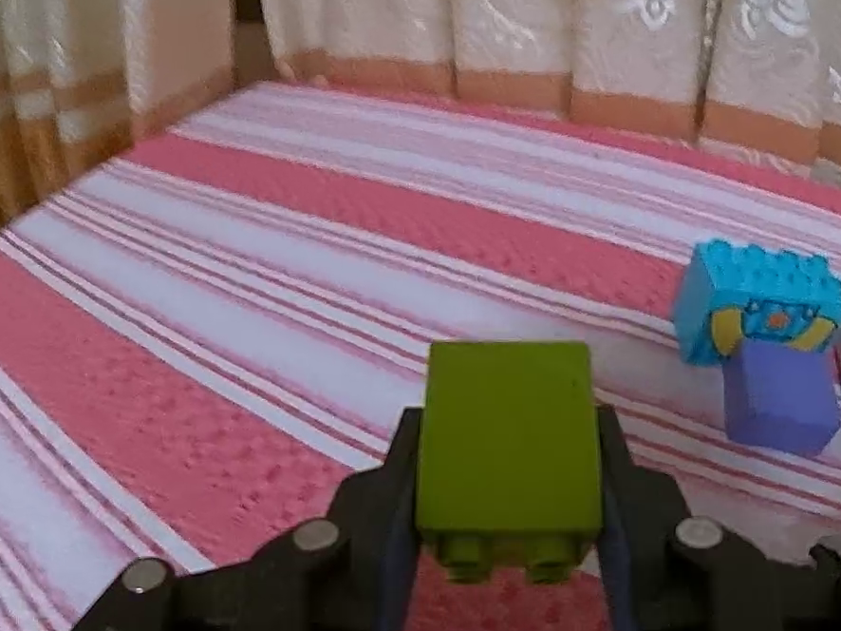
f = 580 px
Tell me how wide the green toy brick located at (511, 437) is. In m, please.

I'd put it at 0.032 meters.

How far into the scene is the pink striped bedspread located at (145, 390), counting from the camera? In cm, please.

It's 19.2 centimeters away.

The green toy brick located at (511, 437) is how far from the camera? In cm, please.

It's 9.8 centimeters away.

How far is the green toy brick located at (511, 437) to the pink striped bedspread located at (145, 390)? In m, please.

Around 0.171 meters.

